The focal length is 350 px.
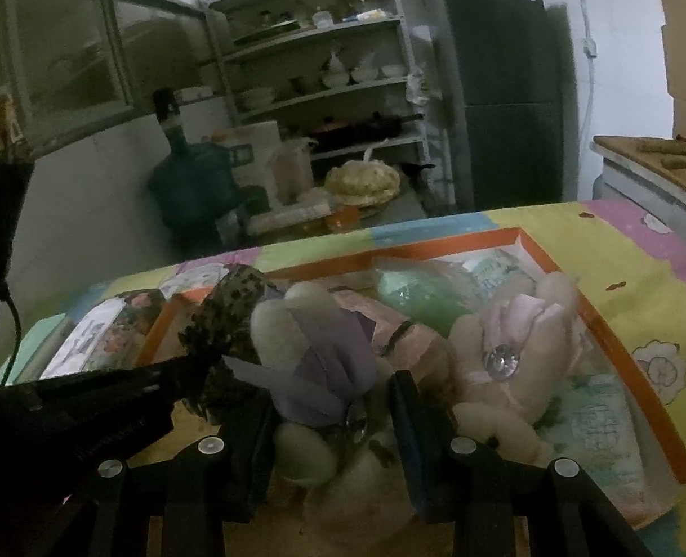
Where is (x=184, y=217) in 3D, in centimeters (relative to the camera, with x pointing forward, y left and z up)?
(94.5, 46.9, 18.4)

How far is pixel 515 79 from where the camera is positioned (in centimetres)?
138.3

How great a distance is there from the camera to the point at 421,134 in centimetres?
179.5

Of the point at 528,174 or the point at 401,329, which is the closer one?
the point at 401,329

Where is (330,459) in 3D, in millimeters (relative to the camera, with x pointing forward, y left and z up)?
(97, 4, -56)

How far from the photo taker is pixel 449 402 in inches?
5.21

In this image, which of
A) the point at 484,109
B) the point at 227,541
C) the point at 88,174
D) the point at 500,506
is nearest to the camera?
the point at 500,506

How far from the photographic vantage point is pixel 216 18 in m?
1.529

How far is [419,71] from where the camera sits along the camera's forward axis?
4.969 ft

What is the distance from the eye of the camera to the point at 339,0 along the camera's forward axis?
1.585 meters

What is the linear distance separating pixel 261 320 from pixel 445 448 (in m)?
0.063

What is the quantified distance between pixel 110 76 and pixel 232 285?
1200mm

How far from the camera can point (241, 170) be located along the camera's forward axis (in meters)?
1.222

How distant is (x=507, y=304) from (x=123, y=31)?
150.6cm

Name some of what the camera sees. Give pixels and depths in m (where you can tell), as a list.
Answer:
- squashy plush toy [315, 355]: 0.098 m
- grey metal shelf rack [320, 95]: 1.667 m
- blue water jug [194, 180]

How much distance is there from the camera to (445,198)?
2.132 metres

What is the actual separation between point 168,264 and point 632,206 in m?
1.110

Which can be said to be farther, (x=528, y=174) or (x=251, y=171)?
(x=528, y=174)
